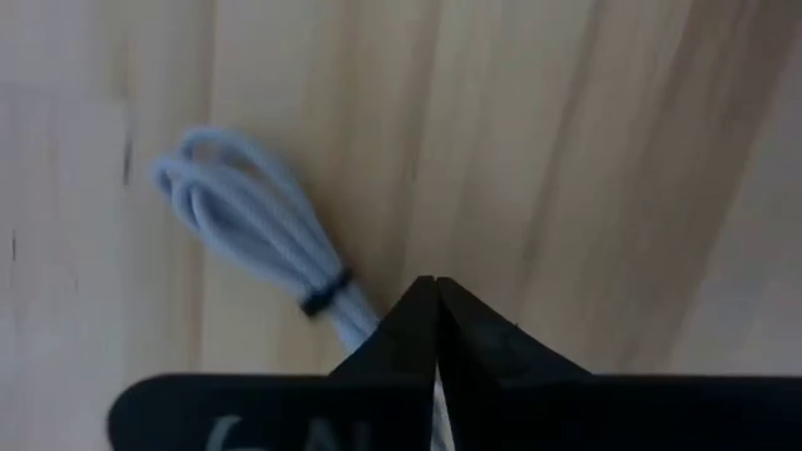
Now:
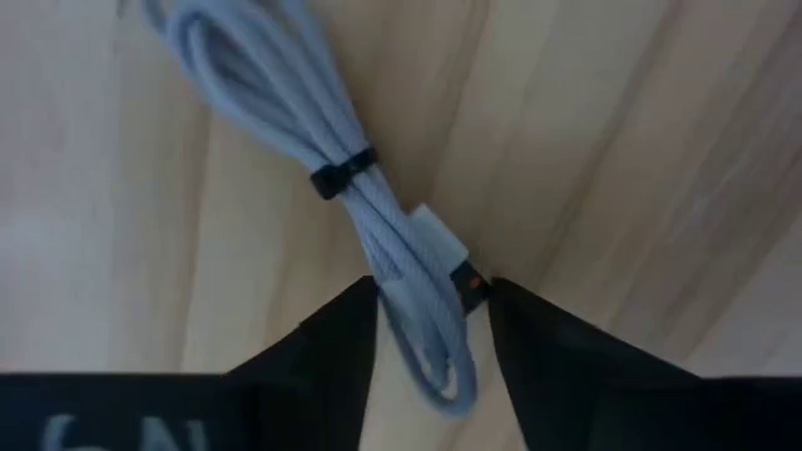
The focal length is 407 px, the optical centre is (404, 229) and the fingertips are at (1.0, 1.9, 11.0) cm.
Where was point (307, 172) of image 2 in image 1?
[293, 294]
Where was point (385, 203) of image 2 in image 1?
[361, 317]
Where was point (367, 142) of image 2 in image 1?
[342, 264]
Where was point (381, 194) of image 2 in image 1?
[358, 310]
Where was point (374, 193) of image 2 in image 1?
[352, 310]
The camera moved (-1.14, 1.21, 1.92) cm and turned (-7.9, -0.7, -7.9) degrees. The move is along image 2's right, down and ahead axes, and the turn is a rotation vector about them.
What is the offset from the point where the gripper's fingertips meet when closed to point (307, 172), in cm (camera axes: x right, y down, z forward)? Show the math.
In image 1: (293, 294)
Lens distortion: small
Without the rotation = (293, 294) rotated by (7.9, 0.7, 7.9) degrees = (295, 222)
Parallax in y = 222 - 172 = 50 px
Pixels from centre = 222 - 229 = -7 px
Depth = (focal length * move down - pixels from centre * move ahead) / parallax = (407 * 1.21 - (-7) * 1.92) / 50 = (492.47 - (-13.44)) / 50 = 505.91 / 50 = 10.1 cm
Right of the camera = (x - centre x) * depth / focal length = (307 - 404) * 10.1 / 407 = -2.4 cm
Down from the camera = (y - centre y) * depth / focal length = (172 - 229) * 10.1 / 407 = -1.4 cm
Offset = (right, down, depth) - fingertips = (-2.4, -1.4, 10.1) - (1.0, 1.9, 11.0) = (-3.4, -3.3, -0.9) cm
If I closed now, would that point be between the fingertips? no
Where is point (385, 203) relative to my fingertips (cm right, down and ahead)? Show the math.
In image 1: (361, 317)
Lens distortion: small
Without the rotation = (361, 317) rotated by (7.9, 0.7, 7.9) degrees = (359, 253)
Parallax in y = 253 - 203 = 50 px
Pixels from centre = 253 - 229 = 24 px
Depth = (focal length * move down - pixels from centre * move ahead) / parallax = (407 * 1.21 - 24 * 1.92) / 50 = (492.47 - 46.08) / 50 = 446.39 / 50 = 8.9 cm
Right of the camera = (x - centre x) * depth / focal length = (385 - 404) * 8.9 / 407 = -0.4 cm
Down from the camera = (y - centre y) * depth / focal length = (203 - 229) * 8.9 / 407 = -0.6 cm
Offset = (right, down, depth) - fingertips = (-0.4, -0.6, 8.9) - (1.0, 1.9, 11.0) = (-1.4, -2.5, -2.1) cm
If I closed now, would that point be between the fingertips? no
